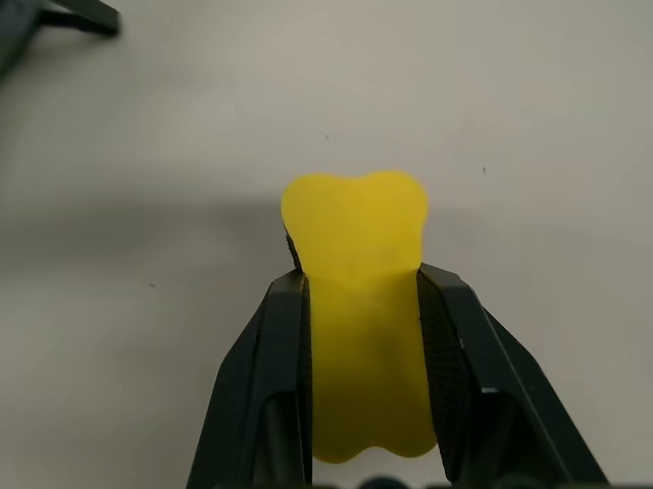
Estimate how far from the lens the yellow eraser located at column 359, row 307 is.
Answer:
~3.6in
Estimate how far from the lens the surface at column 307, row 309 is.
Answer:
~3.3in
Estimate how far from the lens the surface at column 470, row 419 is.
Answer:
~2.5in
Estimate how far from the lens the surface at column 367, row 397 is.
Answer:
~3.4in
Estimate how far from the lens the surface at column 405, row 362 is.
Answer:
~3.5in
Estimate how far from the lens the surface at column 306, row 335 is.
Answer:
~2.9in
